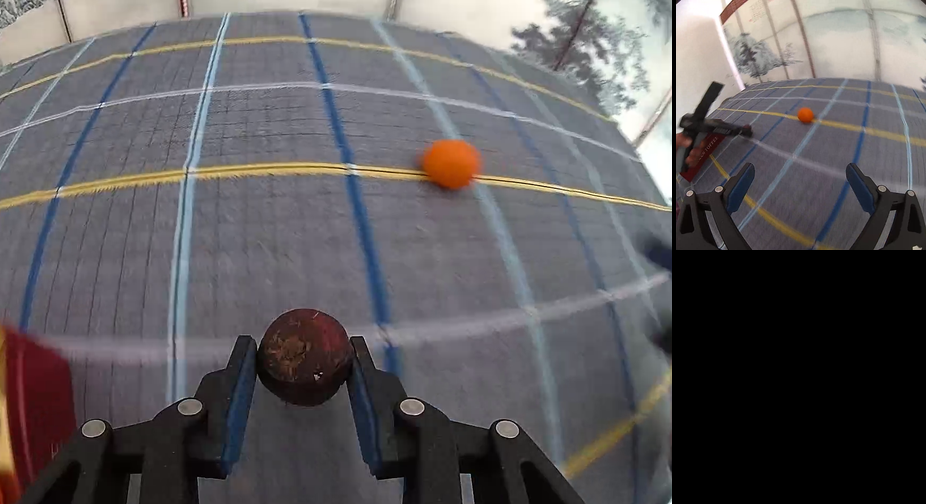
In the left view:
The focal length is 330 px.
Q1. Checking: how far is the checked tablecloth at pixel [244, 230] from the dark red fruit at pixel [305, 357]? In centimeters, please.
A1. ~9.2 centimeters.

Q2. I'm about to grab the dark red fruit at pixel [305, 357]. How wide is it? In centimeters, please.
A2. ~3.3 centimeters.

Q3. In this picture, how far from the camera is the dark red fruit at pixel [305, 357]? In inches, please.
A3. ~4.2 inches.

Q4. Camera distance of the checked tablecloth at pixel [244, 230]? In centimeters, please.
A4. ~17.6 centimeters.

